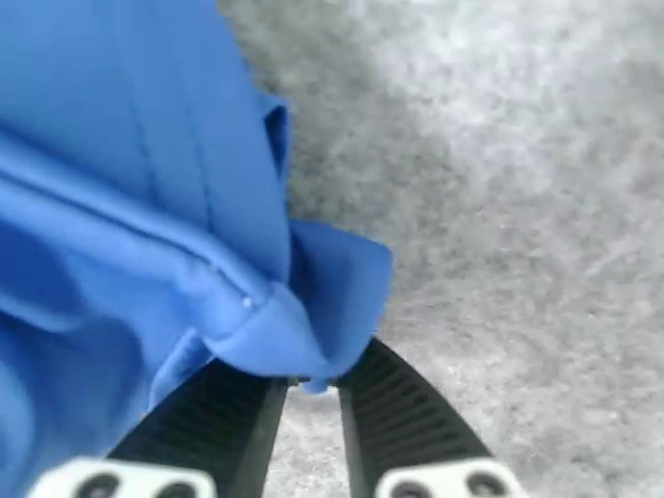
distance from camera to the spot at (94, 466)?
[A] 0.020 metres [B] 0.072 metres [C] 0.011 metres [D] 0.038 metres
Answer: B
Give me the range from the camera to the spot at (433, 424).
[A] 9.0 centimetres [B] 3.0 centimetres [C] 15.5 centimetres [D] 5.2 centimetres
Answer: A
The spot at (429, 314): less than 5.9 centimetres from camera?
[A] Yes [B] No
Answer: B
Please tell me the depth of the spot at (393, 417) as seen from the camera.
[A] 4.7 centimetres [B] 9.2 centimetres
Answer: B
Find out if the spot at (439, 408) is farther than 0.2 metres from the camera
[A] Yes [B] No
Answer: B
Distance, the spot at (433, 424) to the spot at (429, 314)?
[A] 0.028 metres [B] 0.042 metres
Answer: B
